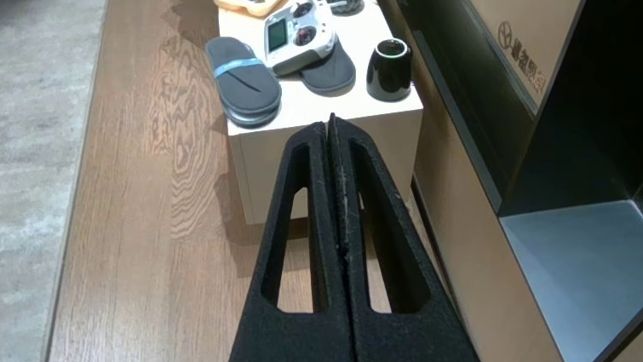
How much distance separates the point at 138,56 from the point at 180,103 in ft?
1.002

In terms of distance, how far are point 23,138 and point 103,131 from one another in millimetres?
241

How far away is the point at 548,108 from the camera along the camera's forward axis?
78.5cm

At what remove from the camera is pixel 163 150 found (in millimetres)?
1531

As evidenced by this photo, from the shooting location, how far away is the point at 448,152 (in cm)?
113.1

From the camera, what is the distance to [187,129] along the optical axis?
1586 millimetres

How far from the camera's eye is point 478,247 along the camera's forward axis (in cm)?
106.4

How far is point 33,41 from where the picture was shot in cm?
186.6

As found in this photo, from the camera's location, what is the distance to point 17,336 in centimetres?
117.4

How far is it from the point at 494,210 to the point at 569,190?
12.8 centimetres

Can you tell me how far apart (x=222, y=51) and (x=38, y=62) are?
1.025 meters

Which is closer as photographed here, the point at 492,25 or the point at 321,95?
the point at 492,25

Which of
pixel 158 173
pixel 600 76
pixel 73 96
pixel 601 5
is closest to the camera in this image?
pixel 601 5

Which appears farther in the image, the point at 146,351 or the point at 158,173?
the point at 158,173

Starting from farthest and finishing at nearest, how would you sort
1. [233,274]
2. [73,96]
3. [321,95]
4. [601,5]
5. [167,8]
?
[167,8]
[73,96]
[233,274]
[321,95]
[601,5]

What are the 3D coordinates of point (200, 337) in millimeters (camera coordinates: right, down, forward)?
(-269, 338, 1182)

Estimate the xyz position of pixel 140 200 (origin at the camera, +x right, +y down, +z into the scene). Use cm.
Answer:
(-48.9, 4.9, 142.0)

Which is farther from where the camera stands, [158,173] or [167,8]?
[167,8]

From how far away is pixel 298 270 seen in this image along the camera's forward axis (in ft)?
4.200

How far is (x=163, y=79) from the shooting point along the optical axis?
68.09 inches

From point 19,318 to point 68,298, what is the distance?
113mm

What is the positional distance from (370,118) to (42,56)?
1.346 meters

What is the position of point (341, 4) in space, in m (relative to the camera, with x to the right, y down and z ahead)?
(0.041, -0.415, 1.265)
